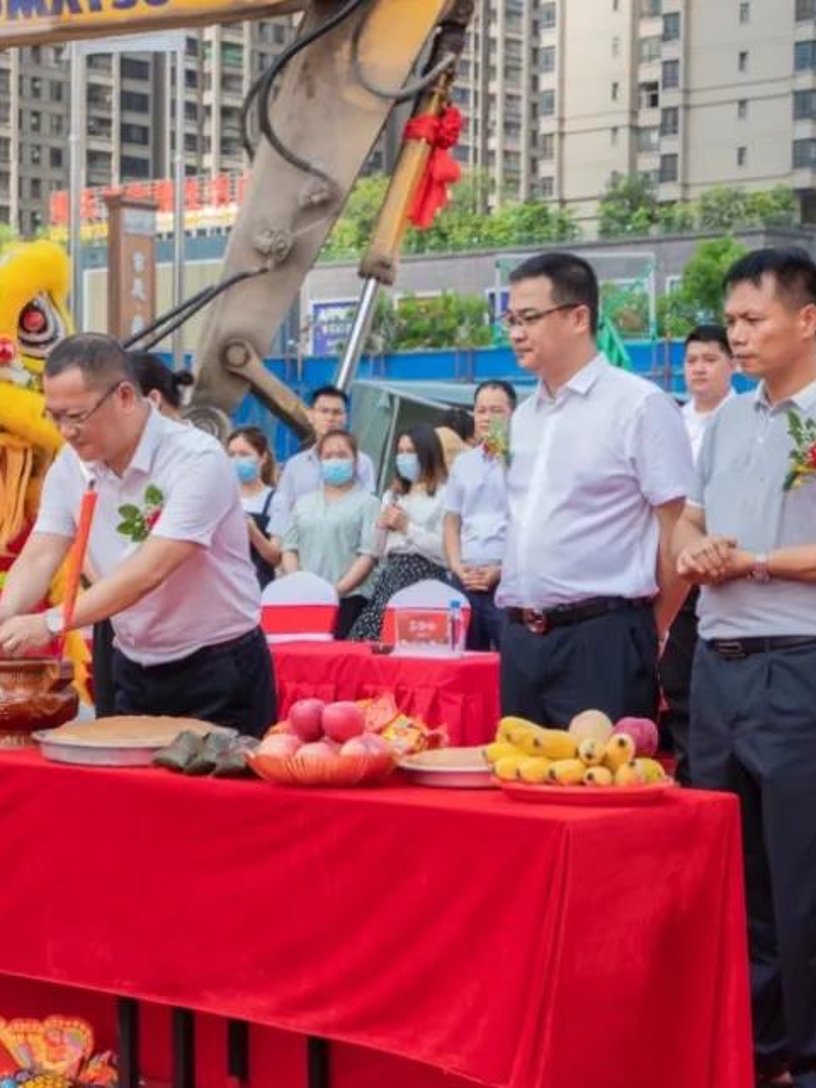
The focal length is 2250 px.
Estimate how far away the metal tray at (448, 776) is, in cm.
365.2
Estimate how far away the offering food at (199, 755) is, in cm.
381.6
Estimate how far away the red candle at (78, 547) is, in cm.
441.0
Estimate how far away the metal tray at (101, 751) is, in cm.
394.5
